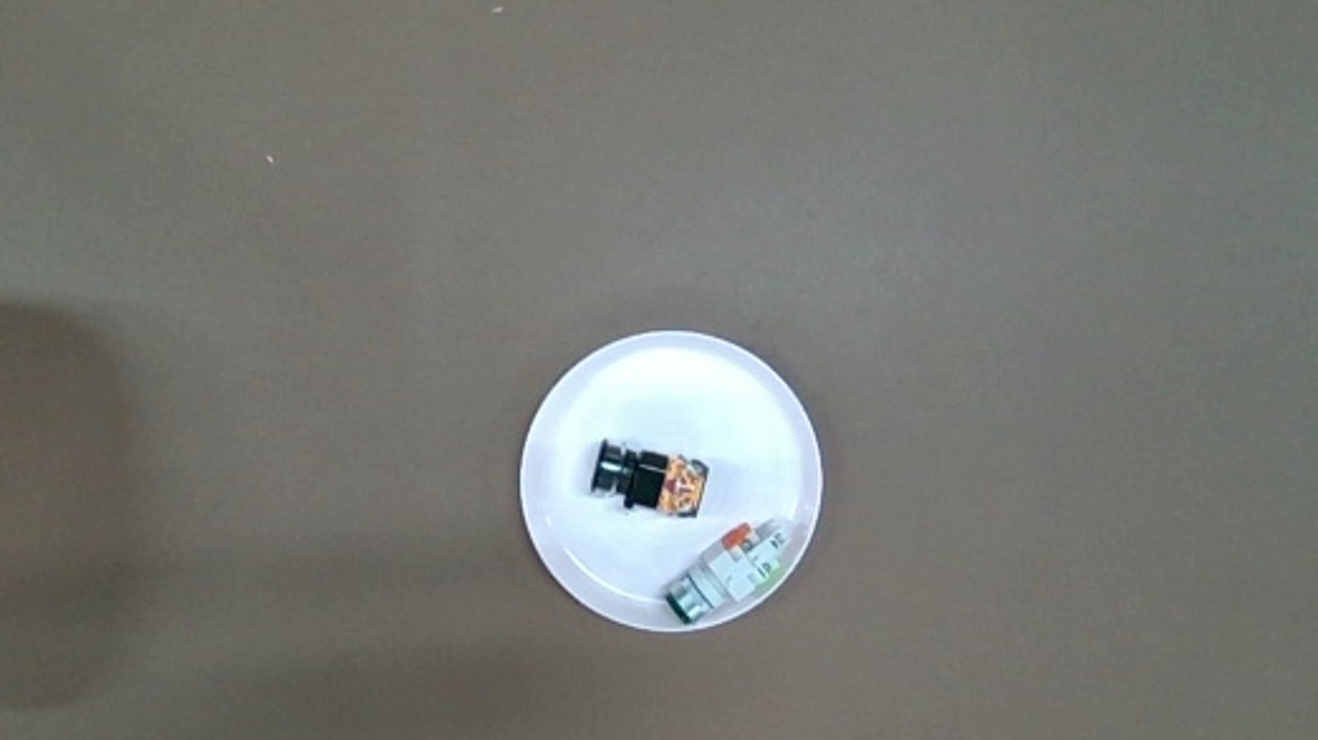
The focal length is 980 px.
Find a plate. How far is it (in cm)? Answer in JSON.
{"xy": [672, 392], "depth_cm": 60.7}
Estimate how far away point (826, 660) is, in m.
0.62
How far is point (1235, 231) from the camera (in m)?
0.60
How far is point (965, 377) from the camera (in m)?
0.61
